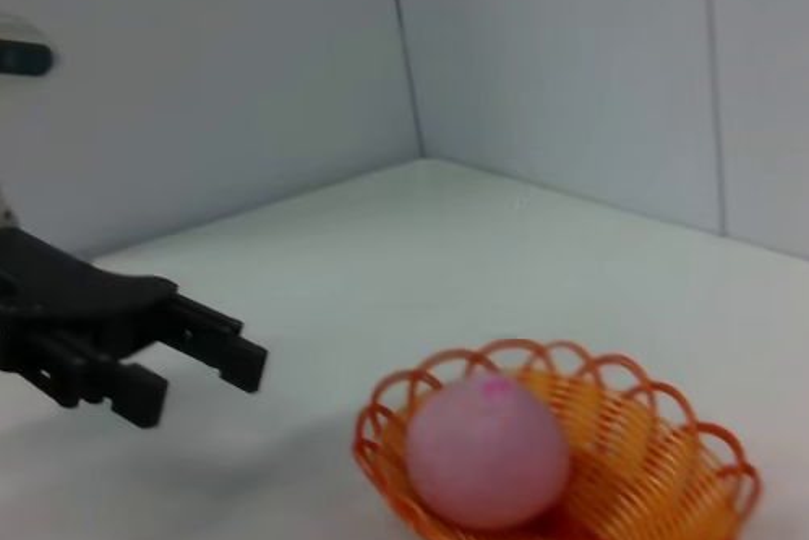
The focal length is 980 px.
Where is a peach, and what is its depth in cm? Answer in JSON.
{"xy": [485, 453], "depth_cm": 37.9}
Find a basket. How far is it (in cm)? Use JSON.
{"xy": [668, 510], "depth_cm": 37.6}
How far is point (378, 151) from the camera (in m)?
0.983
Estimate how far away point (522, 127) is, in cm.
82.8
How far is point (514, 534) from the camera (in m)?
0.394
